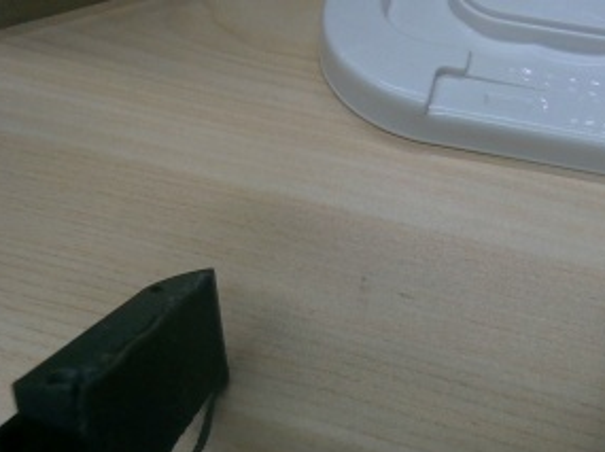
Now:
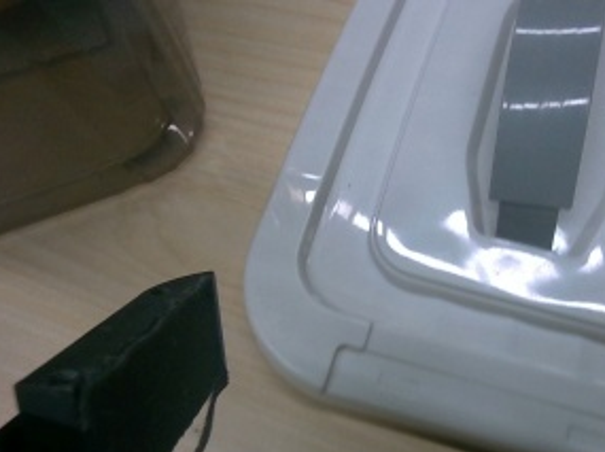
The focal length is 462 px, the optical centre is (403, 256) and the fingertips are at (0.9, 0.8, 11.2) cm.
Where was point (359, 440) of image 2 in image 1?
[465, 173]
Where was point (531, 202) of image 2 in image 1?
out of view
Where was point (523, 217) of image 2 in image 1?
out of view
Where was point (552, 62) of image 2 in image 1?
out of view
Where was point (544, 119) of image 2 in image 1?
out of view
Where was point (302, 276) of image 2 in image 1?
[386, 17]
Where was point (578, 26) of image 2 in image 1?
out of view
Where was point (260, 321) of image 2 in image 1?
[346, 51]
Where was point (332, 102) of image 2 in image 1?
out of view
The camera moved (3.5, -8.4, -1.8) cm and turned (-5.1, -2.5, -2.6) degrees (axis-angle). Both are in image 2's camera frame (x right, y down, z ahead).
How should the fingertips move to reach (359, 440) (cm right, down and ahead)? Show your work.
Same point in image 1: (465, 173)
Lens distortion: small
With the camera's turn undone = (465, 173) rotated by (5.1, 2.5, 2.6) degrees = (492, 132)
Shift in y = 132 - 440 = -308 px
Pixels from centre = 132 - 256 = -124 px
Depth = (focal length * move down - pixels from centre * move ahead) / shift = (462 * (-8.4) - (-124) * (-1.8)) / (-308) = (-3880.8 - 223.2) / (-308) = -4104 / (-308) = 13.3 cm
Right of the camera = (x - centre x) * depth / focal length = (359 - 403) * 13.3 / 462 = -1.3 cm
Down from the camera = (y - centre y) * depth / focal length = (440 - 256) * 13.3 / 462 = 5.3 cm
From the fingertips = (right, down, depth) - fingertips = (-1.3, 5.3, 13.3) - (0.9, 0.8, 11.2) = (-2.2, 4.5, 2.1) cm
If I closed now, would that point be between the fingertips? no
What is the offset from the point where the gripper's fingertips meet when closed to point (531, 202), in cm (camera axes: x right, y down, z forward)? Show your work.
Same point in image 1: out of view, so can't triangulate
Depth by eye: about 13.7 cm
Right of the camera = (x - centre x) * depth / focal length = (531 - 403) * 13.7 / 462 = 3.8 cm
Down from the camera = (y - centre y) * depth / focal length = (202 - 256) * 13.7 / 462 = -1.6 cm
From the fingertips = (right, down, depth) - fingertips = (3.8, -1.6, 13.7) - (0.9, 0.8, 11.2) = (2.9, -2.4, 2.5) cm
If I closed now, would that point be between the fingertips? no
